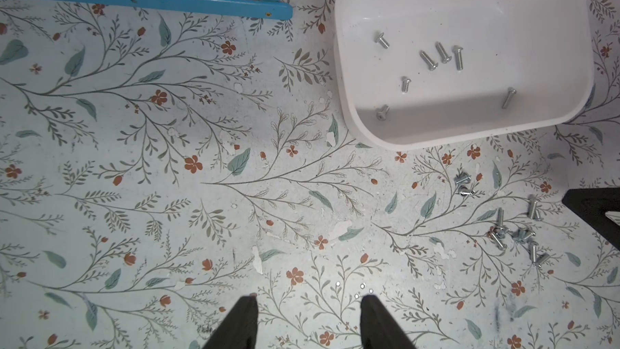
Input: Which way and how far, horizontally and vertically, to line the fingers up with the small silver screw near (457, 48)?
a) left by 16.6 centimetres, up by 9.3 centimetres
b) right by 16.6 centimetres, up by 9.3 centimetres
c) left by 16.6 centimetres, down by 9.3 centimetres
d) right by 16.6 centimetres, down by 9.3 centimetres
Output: b
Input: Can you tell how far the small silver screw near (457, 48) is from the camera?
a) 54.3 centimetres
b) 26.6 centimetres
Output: b
